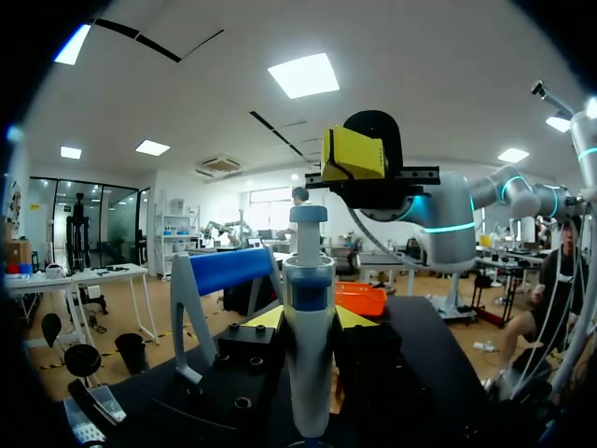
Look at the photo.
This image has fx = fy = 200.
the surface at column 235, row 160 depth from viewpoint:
3883 mm
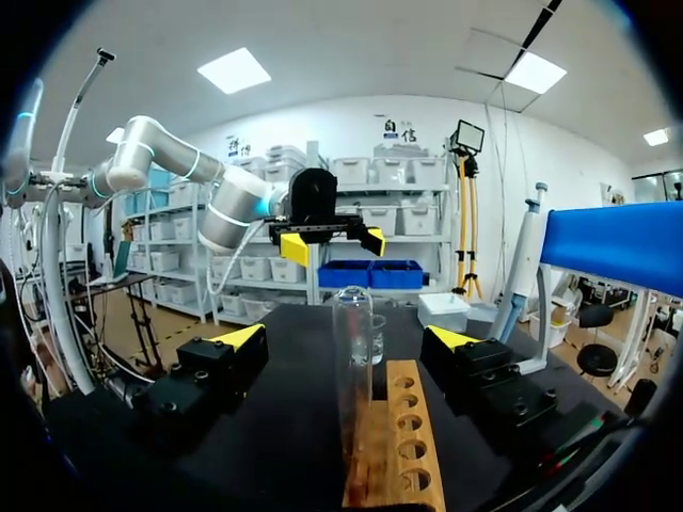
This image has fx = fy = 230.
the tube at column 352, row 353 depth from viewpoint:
105 mm
